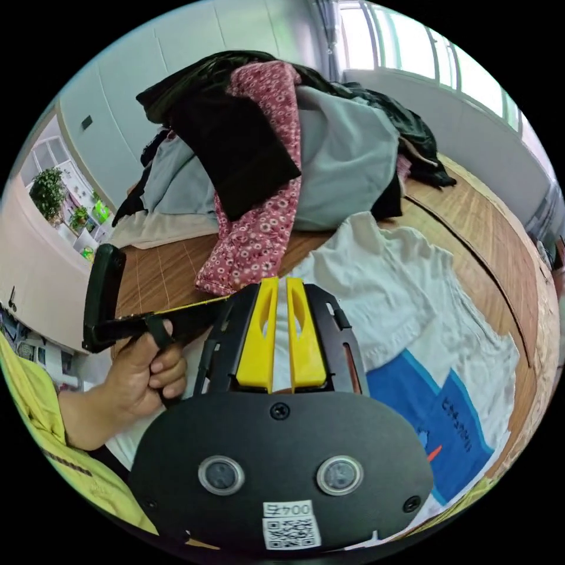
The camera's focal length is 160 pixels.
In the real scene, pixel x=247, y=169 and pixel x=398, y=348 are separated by 34.8 cm, point to point.
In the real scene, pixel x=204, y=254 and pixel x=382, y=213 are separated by 36.1 cm, point to point.
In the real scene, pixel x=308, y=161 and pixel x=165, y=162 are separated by 39.0 cm, point to point.
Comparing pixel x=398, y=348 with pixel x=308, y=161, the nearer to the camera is pixel x=398, y=348.
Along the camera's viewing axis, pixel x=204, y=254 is 29.6 cm out.
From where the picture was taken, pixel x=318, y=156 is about 23.7 cm away.
